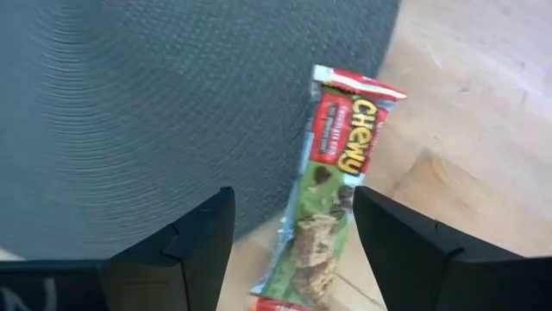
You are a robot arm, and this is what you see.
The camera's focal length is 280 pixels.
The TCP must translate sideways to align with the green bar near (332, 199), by 1.5 centimeters right.
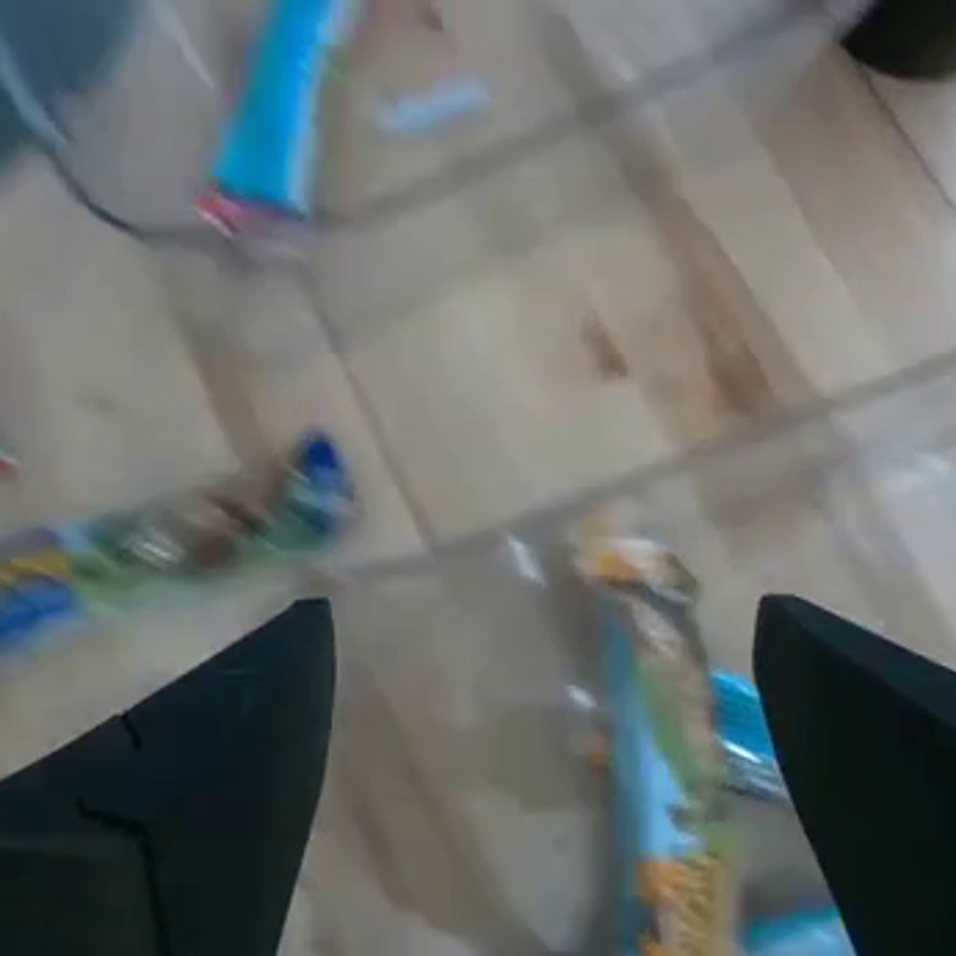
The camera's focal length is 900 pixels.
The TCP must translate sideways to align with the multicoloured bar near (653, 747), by 3.6 centimeters right.
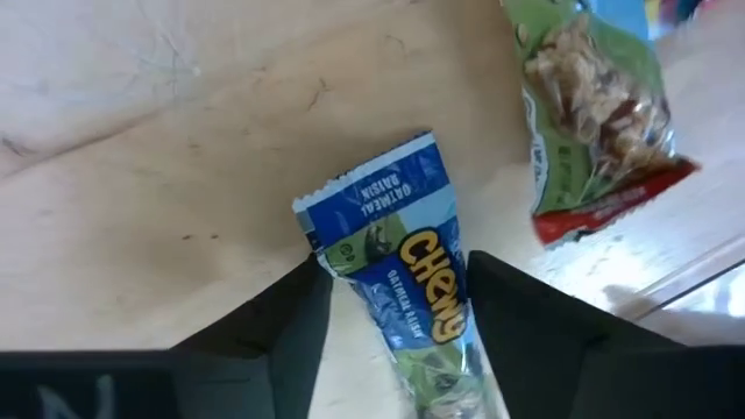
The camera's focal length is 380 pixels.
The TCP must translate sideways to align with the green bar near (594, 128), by 3.8 centimeters right.
